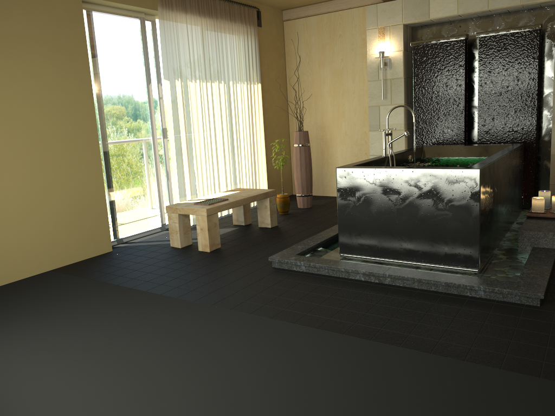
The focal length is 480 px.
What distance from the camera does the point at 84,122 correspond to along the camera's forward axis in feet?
14.1

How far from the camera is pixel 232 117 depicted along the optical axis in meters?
5.97

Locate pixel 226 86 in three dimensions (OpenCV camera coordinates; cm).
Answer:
(-62, -138, 584)

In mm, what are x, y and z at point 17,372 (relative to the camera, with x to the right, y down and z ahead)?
(-1289, 850, 2379)

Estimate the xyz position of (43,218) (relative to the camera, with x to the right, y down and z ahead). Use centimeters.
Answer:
(-195, 15, 401)

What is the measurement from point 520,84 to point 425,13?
4.33ft

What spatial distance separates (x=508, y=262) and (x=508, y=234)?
87 centimetres

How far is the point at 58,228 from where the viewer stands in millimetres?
4127

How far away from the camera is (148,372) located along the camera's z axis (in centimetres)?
230

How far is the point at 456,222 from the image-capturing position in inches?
131

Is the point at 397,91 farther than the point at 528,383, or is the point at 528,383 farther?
the point at 397,91

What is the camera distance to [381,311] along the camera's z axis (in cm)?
283

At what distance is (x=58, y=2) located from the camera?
404 centimetres

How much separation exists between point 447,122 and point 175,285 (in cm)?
373

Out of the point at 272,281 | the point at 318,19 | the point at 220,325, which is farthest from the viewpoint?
the point at 318,19

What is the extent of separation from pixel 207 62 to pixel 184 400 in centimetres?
426

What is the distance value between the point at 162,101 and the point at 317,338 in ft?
11.9

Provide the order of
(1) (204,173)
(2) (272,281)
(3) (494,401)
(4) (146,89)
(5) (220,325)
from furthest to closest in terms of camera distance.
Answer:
(1) (204,173) > (4) (146,89) > (2) (272,281) > (5) (220,325) > (3) (494,401)

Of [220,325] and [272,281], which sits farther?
[272,281]

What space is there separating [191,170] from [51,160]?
5.40 ft

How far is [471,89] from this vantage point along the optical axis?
561 cm

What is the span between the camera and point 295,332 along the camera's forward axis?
2.63m

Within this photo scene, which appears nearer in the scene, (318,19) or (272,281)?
(272,281)
